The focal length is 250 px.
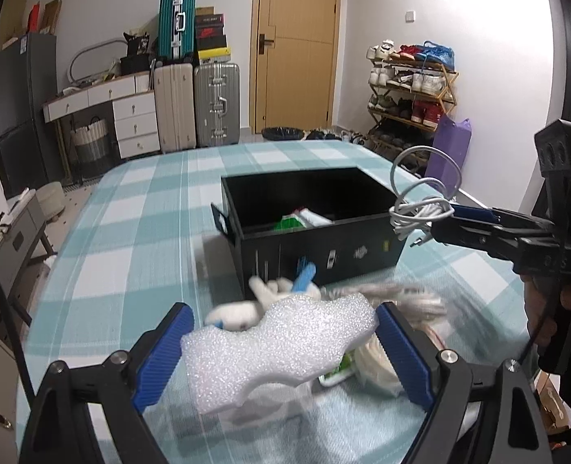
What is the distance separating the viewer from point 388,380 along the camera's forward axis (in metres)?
0.135

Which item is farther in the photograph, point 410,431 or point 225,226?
point 225,226

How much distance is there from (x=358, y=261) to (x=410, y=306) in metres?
0.079

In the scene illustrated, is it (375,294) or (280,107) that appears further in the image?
(280,107)

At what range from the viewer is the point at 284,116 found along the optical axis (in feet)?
8.070

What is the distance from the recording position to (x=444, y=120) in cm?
114.0

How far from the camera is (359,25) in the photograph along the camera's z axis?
1789mm

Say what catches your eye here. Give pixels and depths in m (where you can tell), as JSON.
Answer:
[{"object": "black box", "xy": [319, 226], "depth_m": 0.196}, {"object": "teal checked cloth", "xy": [132, 230], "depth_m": 0.299}, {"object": "white plush plane", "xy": [262, 303]}, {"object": "shoe rack", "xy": [413, 87], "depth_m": 1.255}]

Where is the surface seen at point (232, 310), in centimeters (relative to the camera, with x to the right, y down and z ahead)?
(-3.9, 5.7, 17.2)

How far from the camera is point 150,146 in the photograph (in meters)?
1.690

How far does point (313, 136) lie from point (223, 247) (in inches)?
79.43

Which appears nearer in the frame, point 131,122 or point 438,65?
point 438,65

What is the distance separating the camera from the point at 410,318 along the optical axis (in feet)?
0.553

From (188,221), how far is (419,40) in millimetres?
2069

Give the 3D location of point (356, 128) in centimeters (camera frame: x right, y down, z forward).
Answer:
(73.0, -107.4, 236.3)

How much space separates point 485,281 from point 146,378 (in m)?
0.359

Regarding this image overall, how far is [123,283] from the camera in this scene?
22.1 centimetres

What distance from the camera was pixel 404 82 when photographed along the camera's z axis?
1.312 metres
